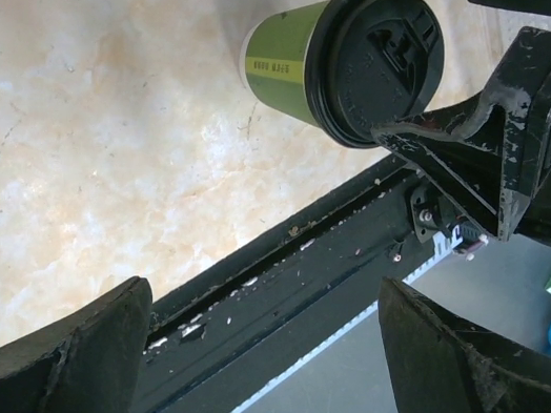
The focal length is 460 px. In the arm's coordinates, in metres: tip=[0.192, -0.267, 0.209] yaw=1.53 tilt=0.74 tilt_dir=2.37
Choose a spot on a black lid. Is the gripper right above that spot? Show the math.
Black lid: pixel (374, 64)
Where the gripper would land: (111, 173)
Gap right in the image ≈ 0.116 m
Gap up in the image ≈ 0.070 m
Image right, in the arm's axes = (cos(yaw), sin(yaw)) = (cos(1.53), sin(1.53)) = (0.041, 0.999)
Image up, in the arm's axes = (-sin(yaw), cos(yaw)) = (-0.999, 0.041)
Move = gap right × image right + gap up × image up = 0.116 × (0.041, 0.999) + 0.070 × (-0.999, 0.041) = (-0.065, 0.119) m
New position = tip + move = (0.192, -0.267) + (-0.065, 0.119) = (0.127, -0.148) m
Distance to move = √((-0.065)² + 0.119²) = 0.136 m
Lined up (within 0.02 m)? 0.136 ≥ 0.02, so no
